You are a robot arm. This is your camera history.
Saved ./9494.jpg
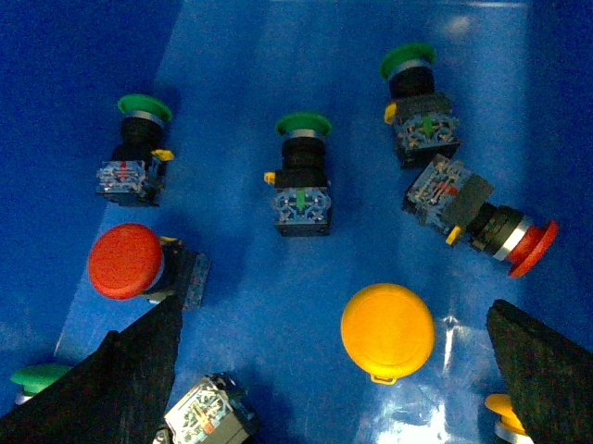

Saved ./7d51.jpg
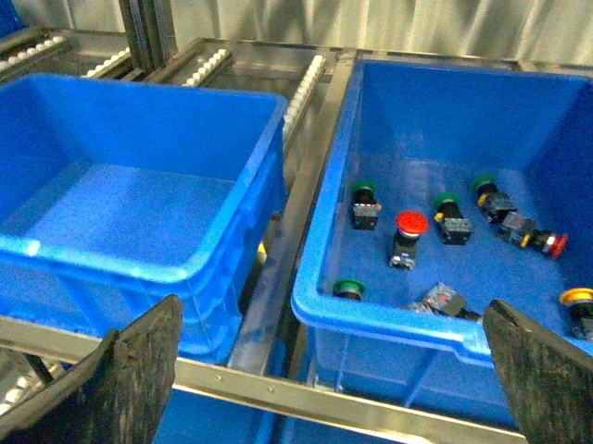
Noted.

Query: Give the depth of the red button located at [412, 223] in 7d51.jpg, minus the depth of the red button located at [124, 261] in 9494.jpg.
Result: 0.311 metres
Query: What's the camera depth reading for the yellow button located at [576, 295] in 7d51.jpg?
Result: 0.423 metres
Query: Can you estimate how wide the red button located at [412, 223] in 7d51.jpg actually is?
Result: 0.042 metres
